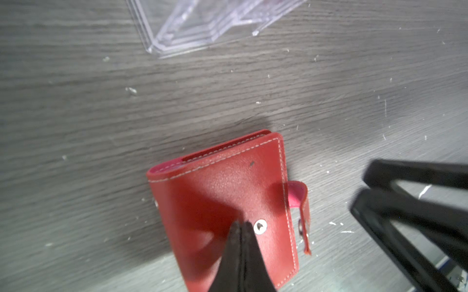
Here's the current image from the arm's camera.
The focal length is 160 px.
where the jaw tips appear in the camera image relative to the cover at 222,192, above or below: Below.
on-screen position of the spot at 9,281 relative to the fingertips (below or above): Below.
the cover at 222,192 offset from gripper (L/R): 0.3 inches to the left.
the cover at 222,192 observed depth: 3.2 inches.
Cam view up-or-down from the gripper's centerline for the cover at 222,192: Up.
